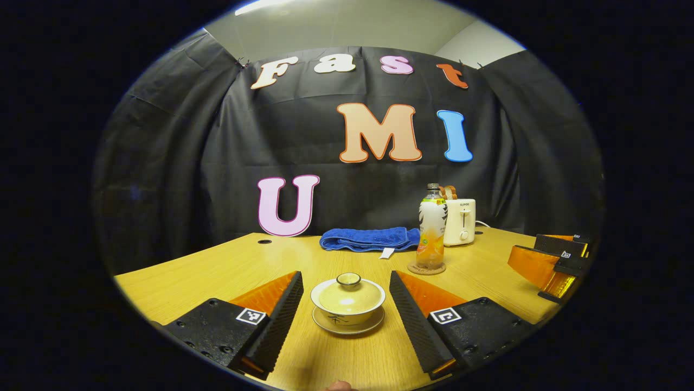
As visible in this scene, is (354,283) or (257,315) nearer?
(257,315)

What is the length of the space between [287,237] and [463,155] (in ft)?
2.858

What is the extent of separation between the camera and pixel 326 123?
69.5 cm

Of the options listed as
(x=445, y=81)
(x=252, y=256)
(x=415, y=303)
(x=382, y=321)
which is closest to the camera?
(x=415, y=303)

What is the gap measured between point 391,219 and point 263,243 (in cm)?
51.5

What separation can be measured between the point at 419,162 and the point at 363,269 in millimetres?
543

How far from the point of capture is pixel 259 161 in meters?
0.741

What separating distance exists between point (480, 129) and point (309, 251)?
3.107 feet

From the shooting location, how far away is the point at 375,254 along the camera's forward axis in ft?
1.547

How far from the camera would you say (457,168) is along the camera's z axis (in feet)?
2.121

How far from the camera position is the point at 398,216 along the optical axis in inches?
27.38

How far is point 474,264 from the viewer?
11.64 inches

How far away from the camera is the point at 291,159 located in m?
0.733

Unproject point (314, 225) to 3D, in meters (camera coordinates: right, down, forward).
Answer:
(-0.137, 0.124, 0.735)

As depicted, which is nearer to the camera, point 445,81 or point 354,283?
point 354,283

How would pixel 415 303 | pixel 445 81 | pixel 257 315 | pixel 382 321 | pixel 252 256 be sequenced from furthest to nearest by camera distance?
1. pixel 445 81
2. pixel 252 256
3. pixel 382 321
4. pixel 415 303
5. pixel 257 315

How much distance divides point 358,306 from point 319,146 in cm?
69.3

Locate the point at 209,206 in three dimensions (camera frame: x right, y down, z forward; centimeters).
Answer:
(-63.3, 3.5, 61.7)

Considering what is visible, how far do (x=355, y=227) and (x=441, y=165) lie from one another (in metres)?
0.485

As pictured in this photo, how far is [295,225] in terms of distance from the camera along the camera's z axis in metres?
0.704

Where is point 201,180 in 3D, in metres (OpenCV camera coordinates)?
(-0.666, -0.101, 0.592)

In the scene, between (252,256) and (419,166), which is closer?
(252,256)

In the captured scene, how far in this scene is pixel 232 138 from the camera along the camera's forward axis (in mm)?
698
